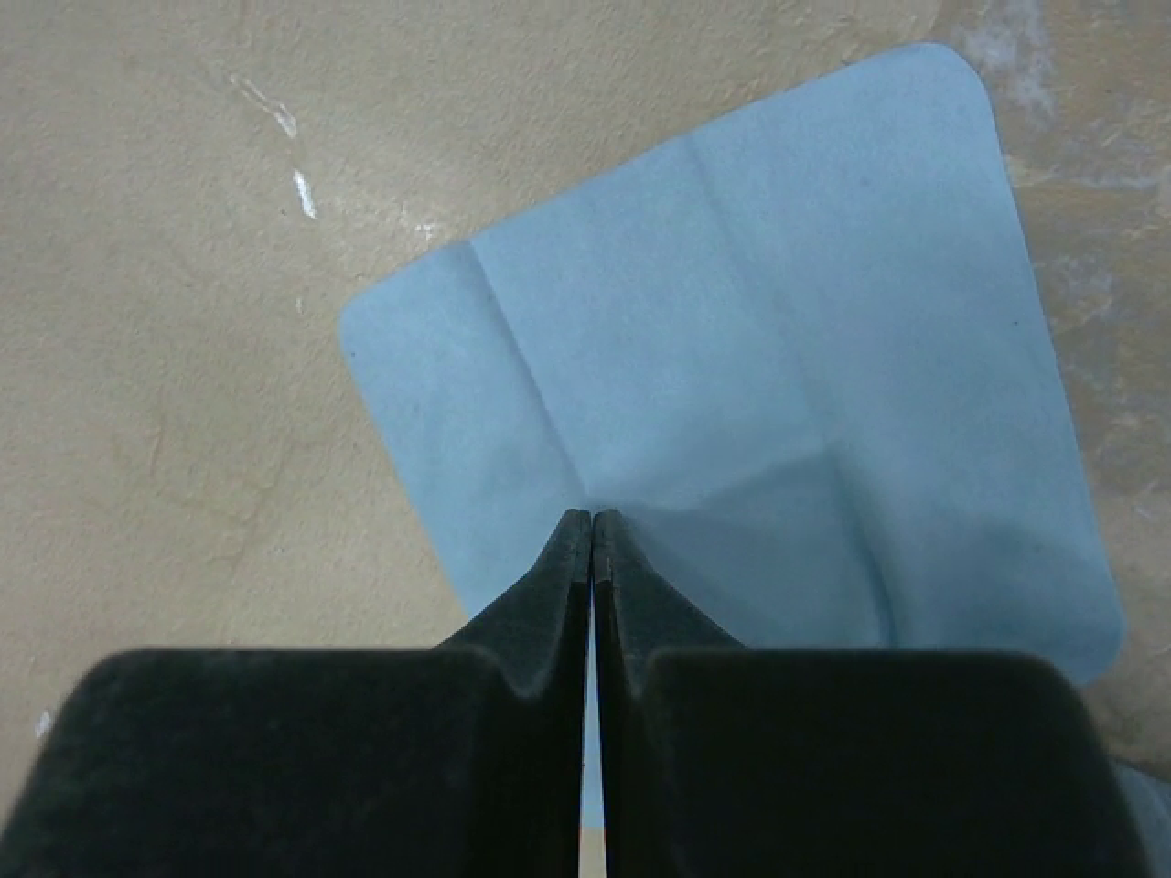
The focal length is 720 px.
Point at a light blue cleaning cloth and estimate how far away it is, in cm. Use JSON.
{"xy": [762, 342], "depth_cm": 14.5}
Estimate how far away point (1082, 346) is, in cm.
13.9
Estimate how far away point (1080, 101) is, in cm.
13.0
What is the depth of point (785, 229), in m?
0.140
